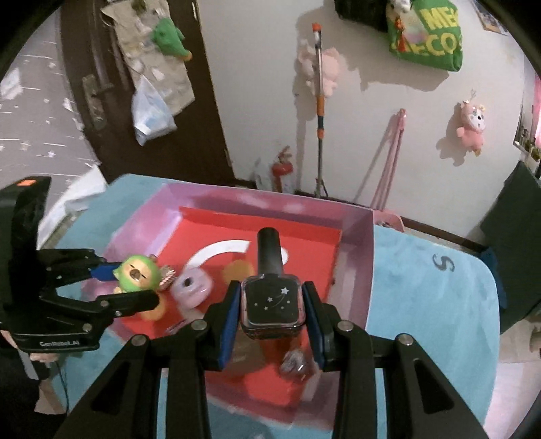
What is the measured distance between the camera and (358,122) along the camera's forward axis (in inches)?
33.41

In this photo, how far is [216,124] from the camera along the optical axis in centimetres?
117.3

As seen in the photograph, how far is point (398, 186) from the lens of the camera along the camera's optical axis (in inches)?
38.97

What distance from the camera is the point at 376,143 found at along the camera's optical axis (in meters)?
0.883

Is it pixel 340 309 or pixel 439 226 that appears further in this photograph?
pixel 439 226

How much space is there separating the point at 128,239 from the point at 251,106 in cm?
108.8

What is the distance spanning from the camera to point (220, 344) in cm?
7.0

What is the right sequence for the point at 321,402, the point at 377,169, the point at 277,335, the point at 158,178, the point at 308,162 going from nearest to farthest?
the point at 277,335
the point at 321,402
the point at 158,178
the point at 377,169
the point at 308,162

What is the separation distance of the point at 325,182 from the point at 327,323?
123.9 centimetres

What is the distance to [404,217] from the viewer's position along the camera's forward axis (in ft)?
3.641

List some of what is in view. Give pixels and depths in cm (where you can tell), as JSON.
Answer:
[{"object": "black cap", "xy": [272, 297], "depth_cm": 10.7}, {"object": "box", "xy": [358, 257]}, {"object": "pale pink rounded case", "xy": [193, 285], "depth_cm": 22.4}, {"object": "door", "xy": [101, 84]}, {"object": "light blue cloth", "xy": [433, 297], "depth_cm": 19.6}]

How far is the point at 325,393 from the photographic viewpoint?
15.4cm

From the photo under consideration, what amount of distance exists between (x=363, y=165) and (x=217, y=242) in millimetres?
1008

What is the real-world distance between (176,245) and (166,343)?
0.255m

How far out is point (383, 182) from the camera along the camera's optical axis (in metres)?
0.998

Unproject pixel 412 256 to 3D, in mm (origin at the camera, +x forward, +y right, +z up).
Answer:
(242, 198, -31)

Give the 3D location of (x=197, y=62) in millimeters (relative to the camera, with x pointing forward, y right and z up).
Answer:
(815, -412, 968)

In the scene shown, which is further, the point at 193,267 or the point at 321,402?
the point at 193,267
